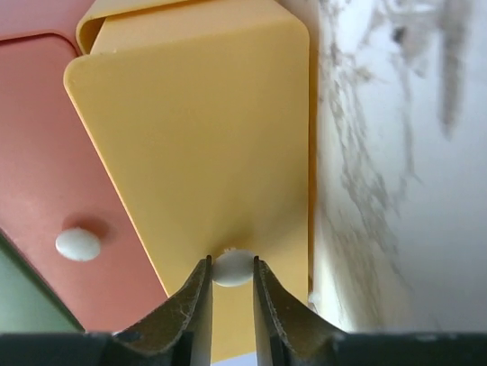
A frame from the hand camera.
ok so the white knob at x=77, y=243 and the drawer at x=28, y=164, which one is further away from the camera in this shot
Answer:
The white knob
